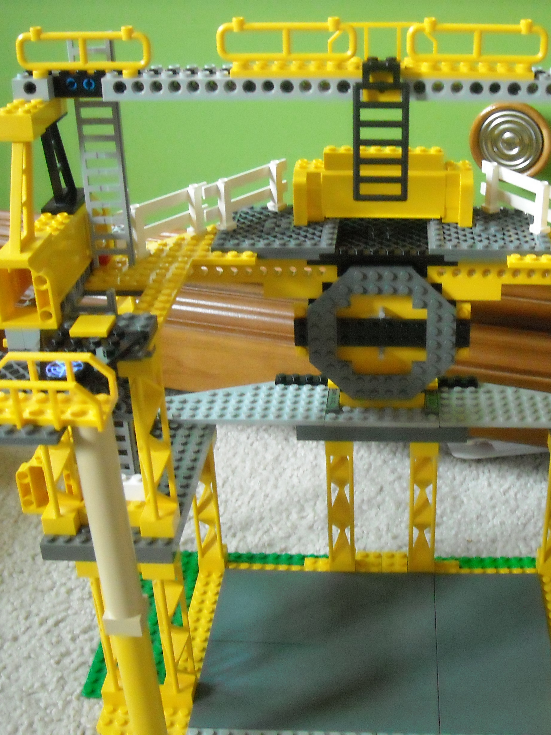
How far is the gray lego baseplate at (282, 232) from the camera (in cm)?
53.9
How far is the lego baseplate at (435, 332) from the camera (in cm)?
53.3
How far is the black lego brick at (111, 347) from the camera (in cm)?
43.7
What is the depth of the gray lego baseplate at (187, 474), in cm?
52.3
